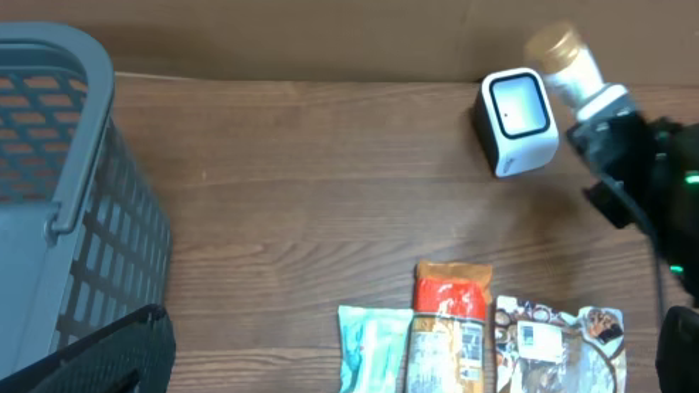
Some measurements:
- Is the grey basket at (x=63, y=243) positioned less than 0.4 meters from the arm's fingertips?
- yes
